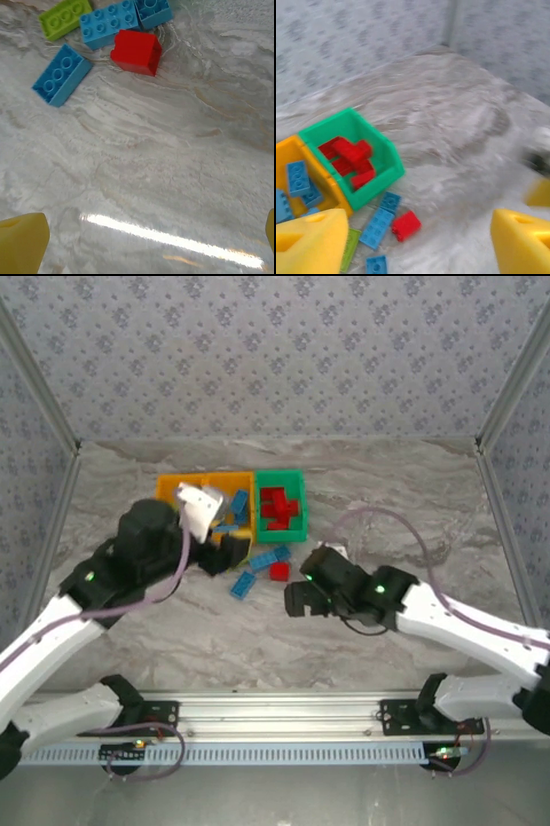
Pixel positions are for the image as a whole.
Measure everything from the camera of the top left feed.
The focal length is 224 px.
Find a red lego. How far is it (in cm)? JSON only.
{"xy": [136, 51], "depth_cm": 21.4}
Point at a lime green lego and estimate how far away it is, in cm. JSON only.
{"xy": [64, 17], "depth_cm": 26.1}
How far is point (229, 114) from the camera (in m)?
0.222
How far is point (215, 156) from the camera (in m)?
0.222
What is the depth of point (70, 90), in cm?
25.2
